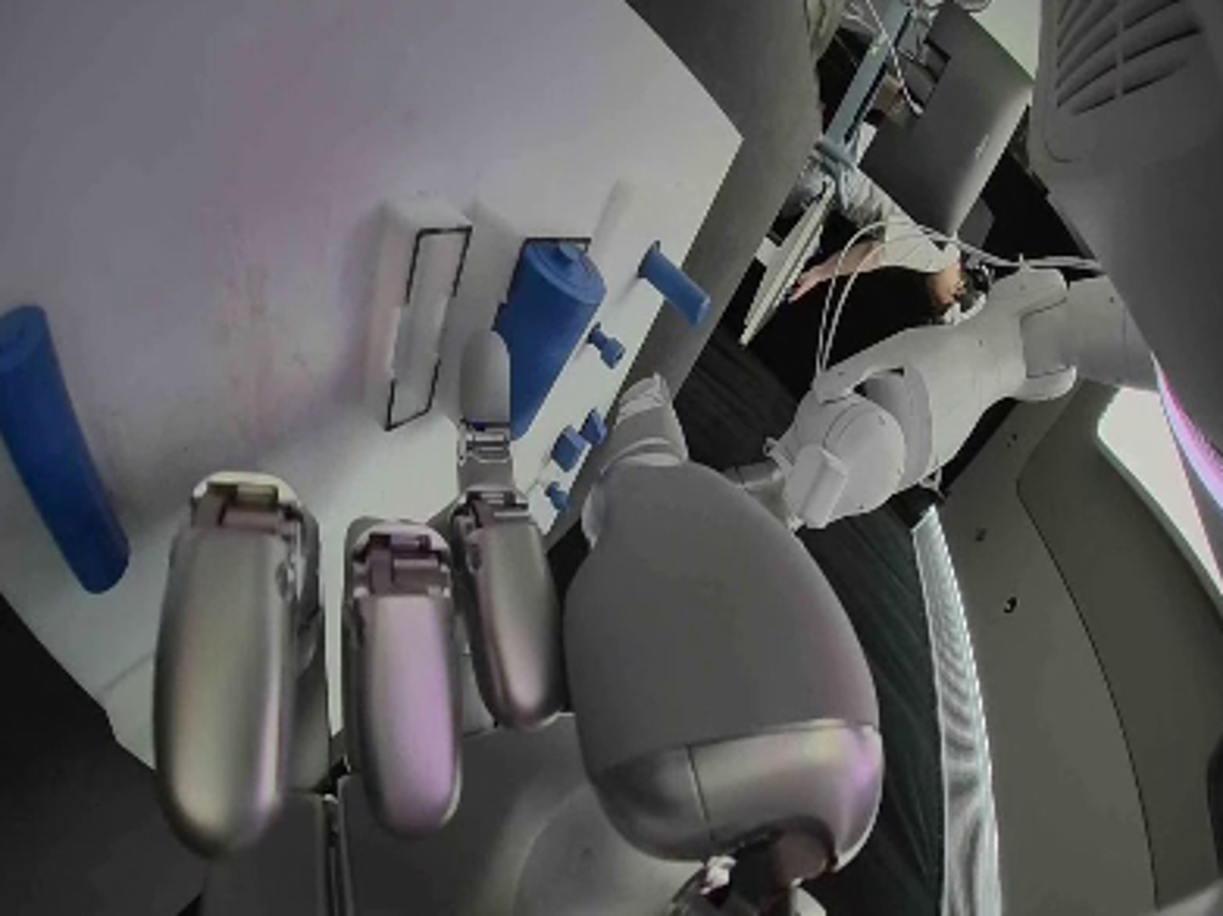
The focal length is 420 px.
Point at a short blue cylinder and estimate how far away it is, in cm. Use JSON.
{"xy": [555, 292], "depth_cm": 12.5}
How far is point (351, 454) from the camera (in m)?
0.139
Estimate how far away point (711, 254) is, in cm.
38.0
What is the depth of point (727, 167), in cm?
27.1
